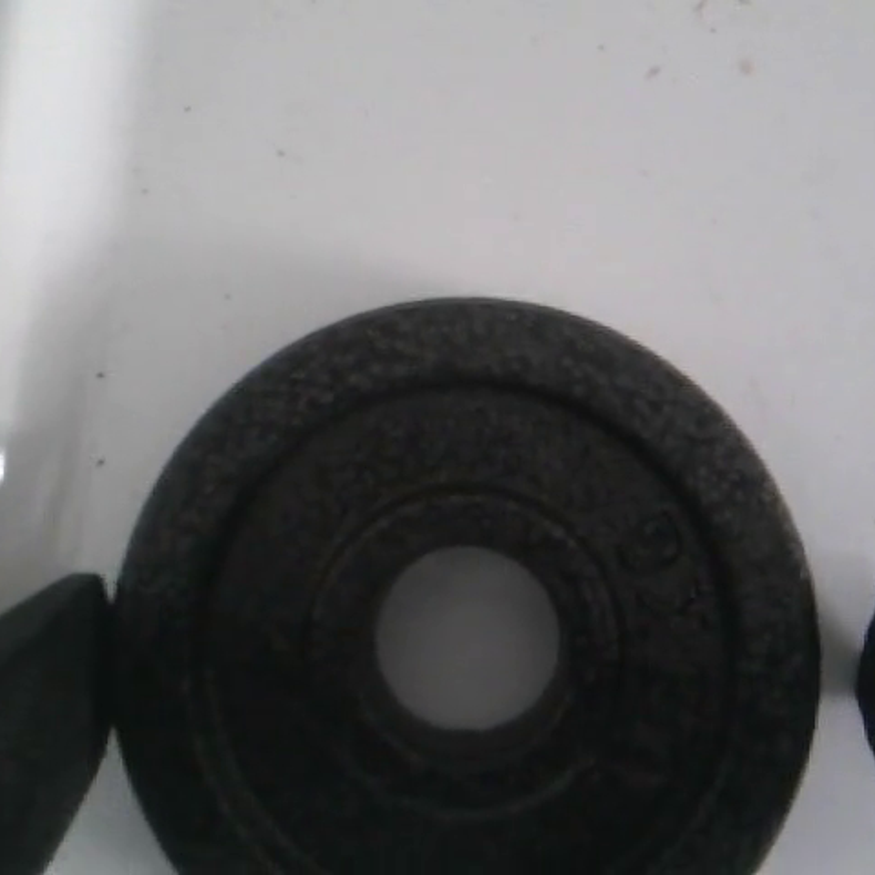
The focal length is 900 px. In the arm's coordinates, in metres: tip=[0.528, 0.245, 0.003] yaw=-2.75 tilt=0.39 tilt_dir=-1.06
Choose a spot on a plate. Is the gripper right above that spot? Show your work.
Plate: at (655, 604)
Where the gripper would land: (502, 631)
Error right in the image: about 0.019 m
Error up in the image: about 0.007 m
Image right, in the arm's axes = (cos(yaw), sin(yaw)) = (cos(-2.75), sin(-2.75)) = (-0.924, -0.382)
Image up, in the arm's axes = (-sin(yaw), cos(yaw)) = (0.382, -0.924)
Move = error right * image right + error up * image up = 0.019 * (-0.924, -0.382) + 0.007 * (0.382, -0.924) = (-0.015, -0.014) m
New position = tip + move = (0.528, 0.245) + (-0.015, -0.014) = (0.513, 0.231) m
Distance to move = sqrt((-0.015)^2 + (-0.014)^2) = 0.021 m
Lined up (within 0.02 m)? 0.021 >= 0.02, so no
